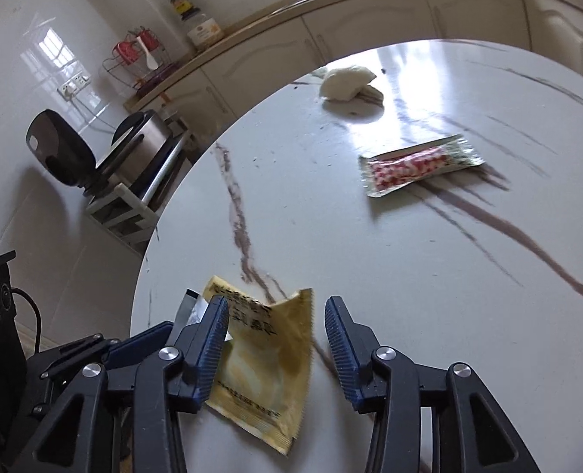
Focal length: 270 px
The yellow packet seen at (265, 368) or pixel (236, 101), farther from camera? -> Pixel (236, 101)
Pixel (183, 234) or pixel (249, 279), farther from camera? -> Pixel (183, 234)
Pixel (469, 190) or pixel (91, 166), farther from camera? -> Pixel (91, 166)
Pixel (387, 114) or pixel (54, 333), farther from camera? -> Pixel (54, 333)
